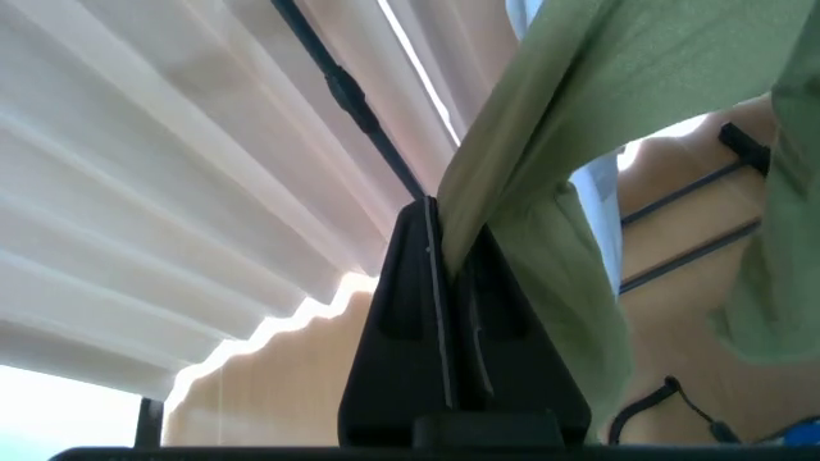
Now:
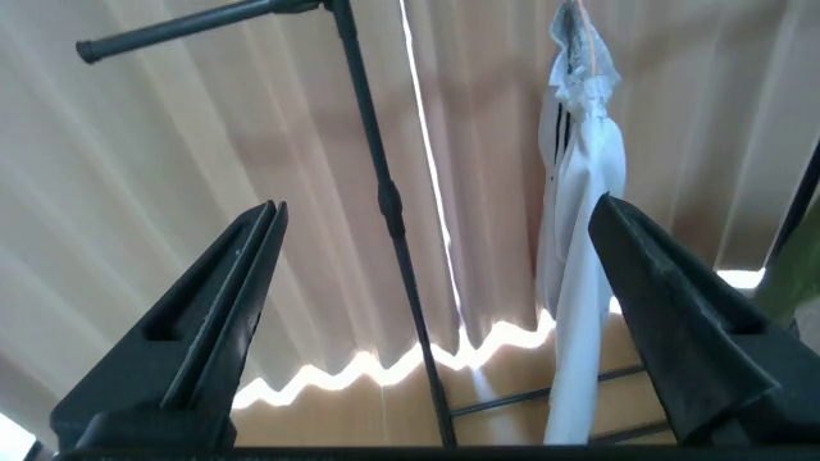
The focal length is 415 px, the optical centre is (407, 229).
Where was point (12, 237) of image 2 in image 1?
[11, 240]
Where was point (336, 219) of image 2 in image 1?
[315, 127]
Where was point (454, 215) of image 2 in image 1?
[445, 84]
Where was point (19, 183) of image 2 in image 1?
out of view
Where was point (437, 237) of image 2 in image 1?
[433, 115]
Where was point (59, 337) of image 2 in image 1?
[110, 313]
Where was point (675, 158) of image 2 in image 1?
out of view
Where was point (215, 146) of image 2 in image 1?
[151, 85]
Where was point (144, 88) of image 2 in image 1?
[35, 41]
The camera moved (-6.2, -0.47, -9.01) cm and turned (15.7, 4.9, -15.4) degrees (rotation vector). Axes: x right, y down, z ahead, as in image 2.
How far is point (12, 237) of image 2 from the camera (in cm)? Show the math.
Same point in image 1: (11, 240)
Lens distortion: too large to triangulate
Depth by eye ≈ 83.2 cm
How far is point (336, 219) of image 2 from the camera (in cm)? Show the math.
Same point in image 1: (315, 127)
Lens distortion: small
Corrected for the turn = (315, 127) rotated by (-15.7, -4.9, 15.4) degrees = (296, 216)
Parallax in x = 296 - 336 = -40 px
Pixels from centre = 296 - 407 = -111 px
Depth = (focal length * move right - pixels from centre * move ahead) / parallax = (415 * (-6.2) - (-111) * (-9.01)) / (-40) = (-2573 - 1000.11) / (-40) = -3573.11 / (-40) = 89.3 cm
